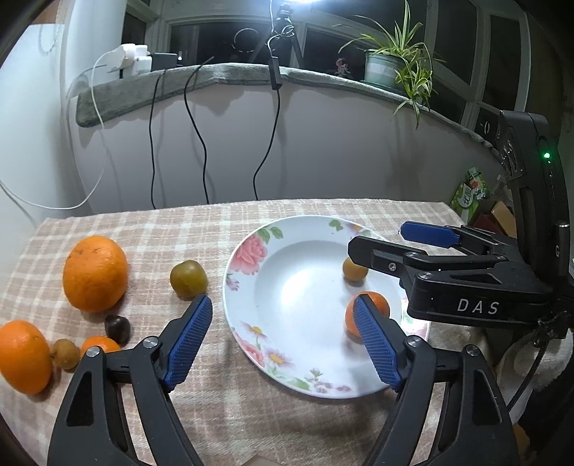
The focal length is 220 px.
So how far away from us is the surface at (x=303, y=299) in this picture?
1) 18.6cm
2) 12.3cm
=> 1)
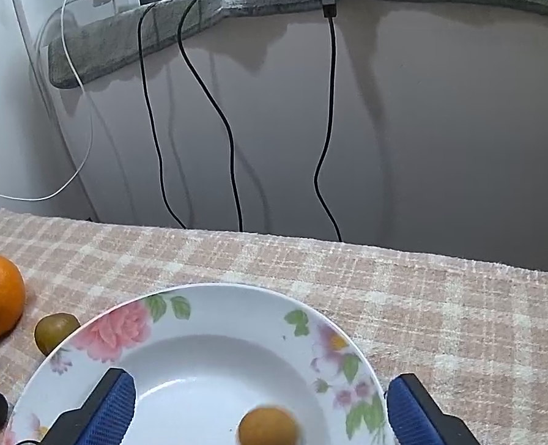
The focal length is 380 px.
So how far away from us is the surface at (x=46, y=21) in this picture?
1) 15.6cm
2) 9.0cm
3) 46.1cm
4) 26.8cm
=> 3)
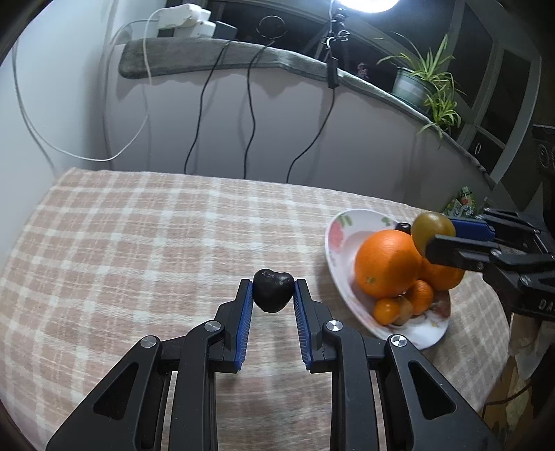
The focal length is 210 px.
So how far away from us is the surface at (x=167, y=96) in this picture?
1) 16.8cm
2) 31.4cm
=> 2)
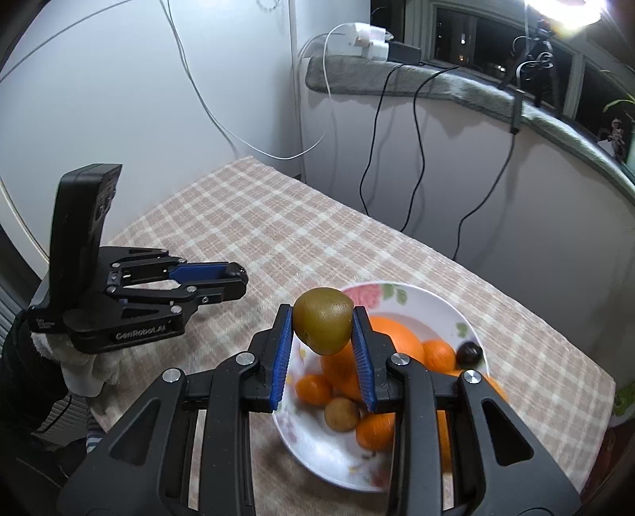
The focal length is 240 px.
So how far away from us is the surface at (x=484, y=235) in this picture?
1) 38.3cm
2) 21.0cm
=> 1)
